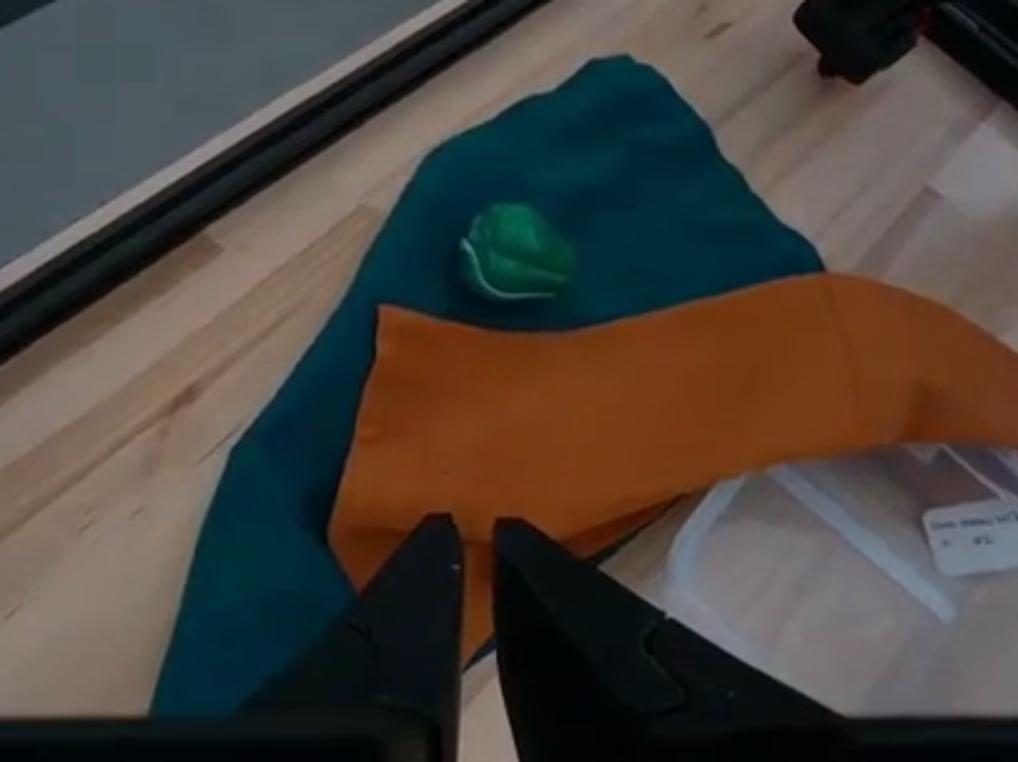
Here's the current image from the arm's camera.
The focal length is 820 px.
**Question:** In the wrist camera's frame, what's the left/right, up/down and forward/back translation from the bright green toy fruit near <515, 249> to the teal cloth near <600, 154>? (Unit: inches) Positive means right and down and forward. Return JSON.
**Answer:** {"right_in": 2, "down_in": -3, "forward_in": 3}

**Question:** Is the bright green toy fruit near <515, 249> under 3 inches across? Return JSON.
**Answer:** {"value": true}

